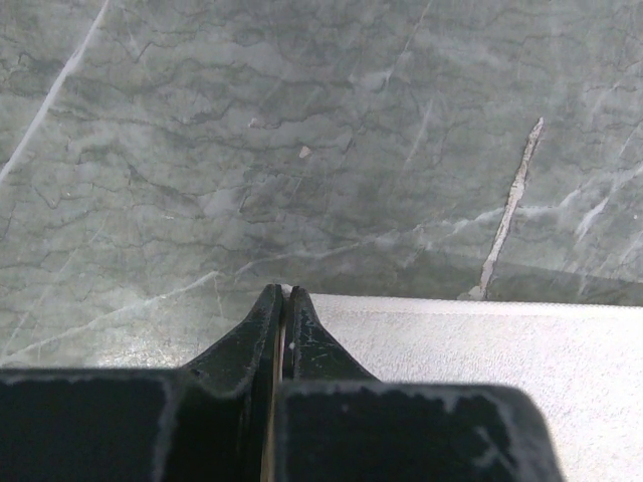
What's the camera depth reading for pixel (529, 66)?
Answer:
182mm
Need depth of pixel (170, 170) from the camera.
Answer:
164mm
Let me know the depth of pixel (66, 140).
Answer:
154mm
Between pixel (616, 101) and pixel (1, 188), which is further from where the shot was taken?
Answer:
pixel (616, 101)
Does the gap between the lens and pixel (560, 409) exceed 500mm? Reply YES or NO.
Answer:
NO
Please report the distance between the lens and pixel (70, 86).
Answer:
151mm
